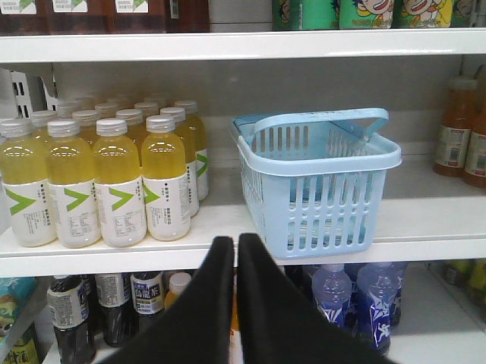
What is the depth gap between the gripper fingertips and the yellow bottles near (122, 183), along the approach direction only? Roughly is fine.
about 15 inches
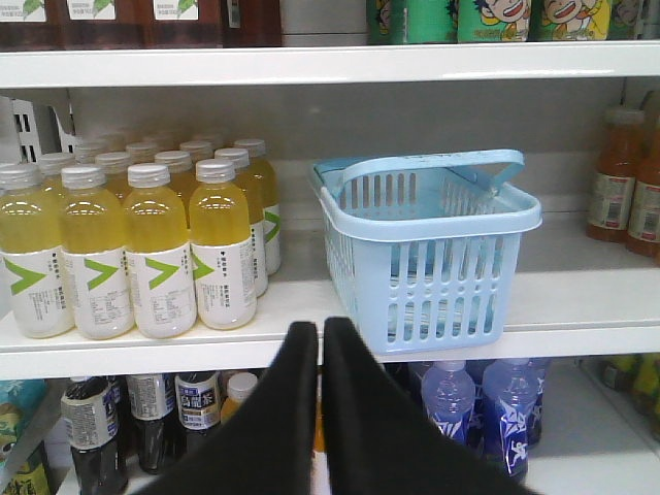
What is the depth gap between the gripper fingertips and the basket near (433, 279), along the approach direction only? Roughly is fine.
about 13 inches
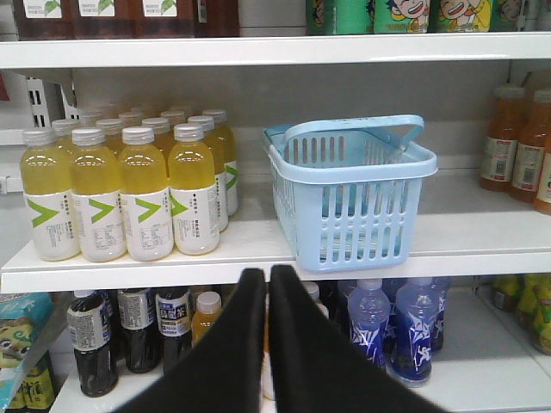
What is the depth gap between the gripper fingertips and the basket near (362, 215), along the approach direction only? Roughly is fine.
about 15 inches
